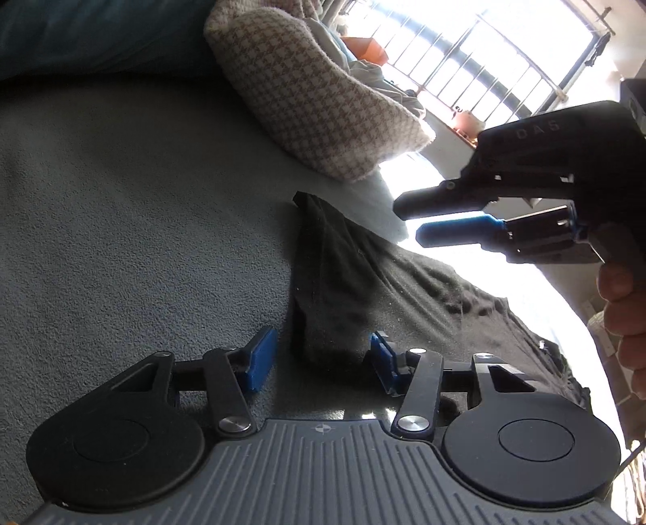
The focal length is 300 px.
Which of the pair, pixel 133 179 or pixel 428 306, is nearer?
pixel 133 179

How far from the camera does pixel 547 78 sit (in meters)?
1.406

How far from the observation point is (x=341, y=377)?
6.24 inches

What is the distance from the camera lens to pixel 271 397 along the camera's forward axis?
13.0cm

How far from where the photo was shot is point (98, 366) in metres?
0.093

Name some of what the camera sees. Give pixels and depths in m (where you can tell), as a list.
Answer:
- black T-shirt [403, 291]: 0.240 m
- grey bed cover [141, 225]: 0.151 m
- barred window [504, 53]

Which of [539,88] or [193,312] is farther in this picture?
[539,88]

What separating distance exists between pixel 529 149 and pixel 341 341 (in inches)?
5.49

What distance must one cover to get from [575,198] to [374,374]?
14.6 cm

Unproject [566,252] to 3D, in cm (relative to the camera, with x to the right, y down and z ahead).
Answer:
(15.1, -0.8, 14.4)

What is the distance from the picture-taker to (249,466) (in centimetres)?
5.0

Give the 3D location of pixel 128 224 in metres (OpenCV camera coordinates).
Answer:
(-0.112, -0.023, 0.145)

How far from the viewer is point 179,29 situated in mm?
221

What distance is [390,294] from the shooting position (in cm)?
22.5

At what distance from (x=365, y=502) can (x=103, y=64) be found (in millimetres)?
363

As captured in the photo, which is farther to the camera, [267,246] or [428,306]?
[428,306]

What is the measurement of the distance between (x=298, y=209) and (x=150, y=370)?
0.191 meters

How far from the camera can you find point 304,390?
5.60 inches
